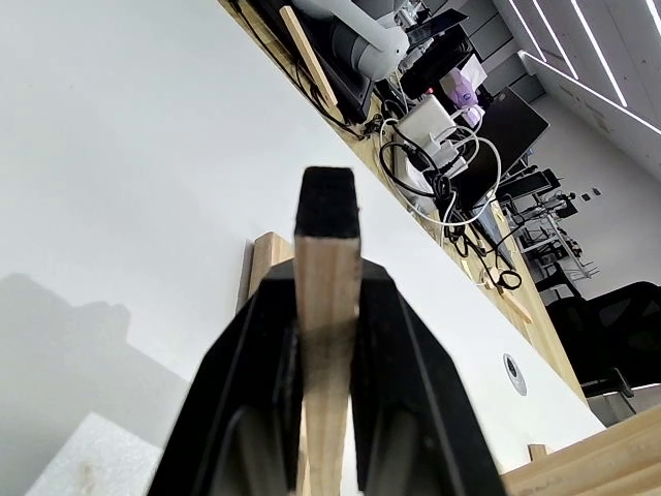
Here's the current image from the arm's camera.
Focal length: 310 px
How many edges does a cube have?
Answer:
A cube has 12 edges.
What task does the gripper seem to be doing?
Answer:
Handling a wooden stick
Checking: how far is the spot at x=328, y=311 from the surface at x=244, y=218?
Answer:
approx. 0.180 m
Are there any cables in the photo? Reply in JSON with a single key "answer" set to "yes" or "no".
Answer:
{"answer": "yes"}
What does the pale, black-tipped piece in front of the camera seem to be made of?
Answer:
Wood, with a black tip
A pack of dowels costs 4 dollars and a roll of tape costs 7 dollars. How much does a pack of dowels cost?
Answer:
A pack of dowels costs 4 dollars.
